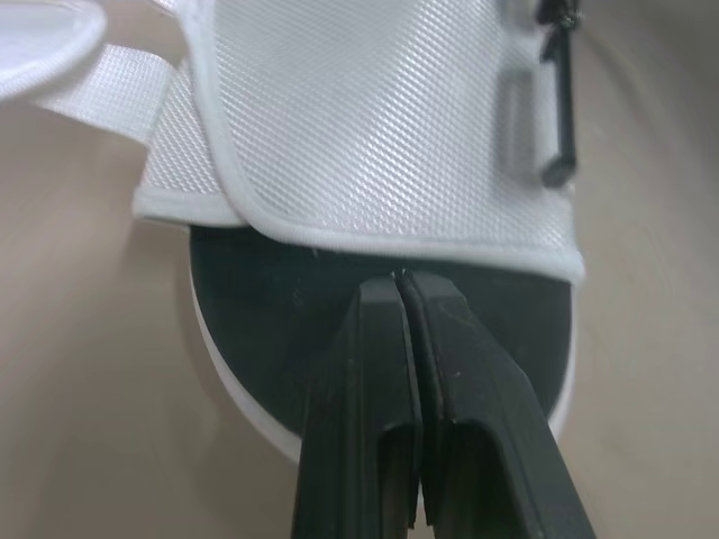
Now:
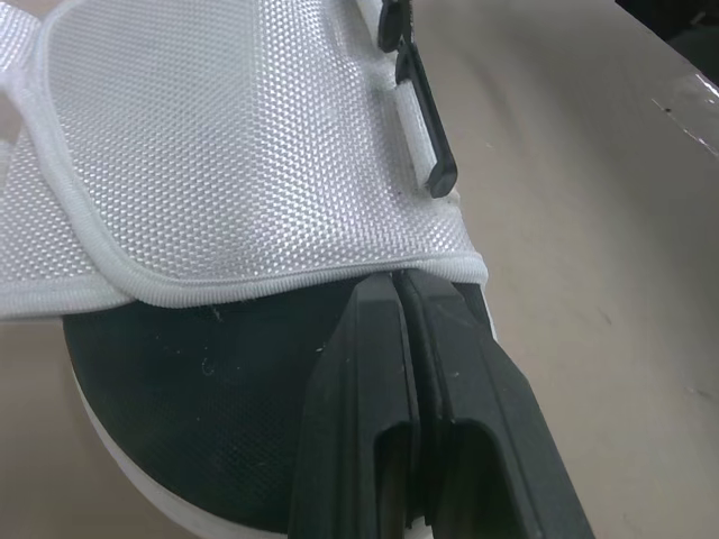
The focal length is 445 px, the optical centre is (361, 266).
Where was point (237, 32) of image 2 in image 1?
out of view
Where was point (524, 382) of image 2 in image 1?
on the gripper
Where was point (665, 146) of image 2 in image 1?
out of view
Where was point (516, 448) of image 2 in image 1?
on the gripper
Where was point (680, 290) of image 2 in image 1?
out of view
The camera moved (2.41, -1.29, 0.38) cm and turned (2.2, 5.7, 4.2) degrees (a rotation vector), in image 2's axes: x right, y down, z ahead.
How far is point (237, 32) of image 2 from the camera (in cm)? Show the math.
Match in image 1: out of view, so can't triangulate
Depth: about 12.1 cm
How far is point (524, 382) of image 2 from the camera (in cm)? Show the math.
Match in image 1: it moves with the camera, so can't triangulate
Depth: about 6.3 cm
